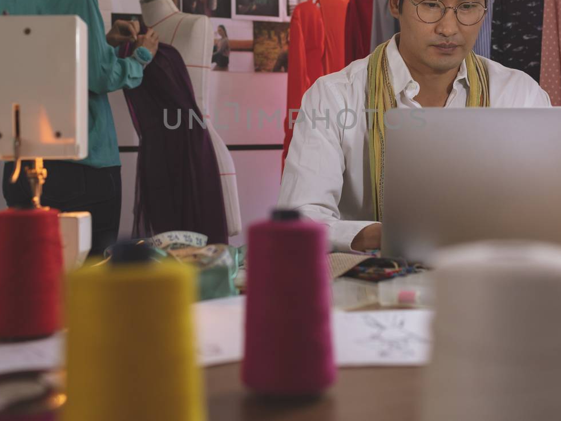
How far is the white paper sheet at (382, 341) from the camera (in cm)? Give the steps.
Opposite edges: (334, 338), (430, 337)
Real size: about 10.2 cm
Size in the image = sqrt((430 - 334)^2 + (338 - 337)^2) = 96 px
Focal length: about 760 px
Depth = focal length * real size / size in the image = 760 * 10.2 / 96 = 80.7 cm
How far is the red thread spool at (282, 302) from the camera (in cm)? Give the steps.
Opposite edges: (288, 208), (288, 397)
Real size: about 14.8 cm
Size in the image = 397 - 208 = 189 px
Depth = focal length * real size / size in the image = 760 * 14.8 / 189 = 59.5 cm
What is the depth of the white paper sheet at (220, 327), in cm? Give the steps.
Opposite edges: (221, 298), (220, 364)
Real size: about 7.2 cm
Size in the image = sqrt((221 - 220)^2 + (364 - 298)^2) = 66 px
Depth = focal length * real size / size in the image = 760 * 7.2 / 66 = 82.9 cm
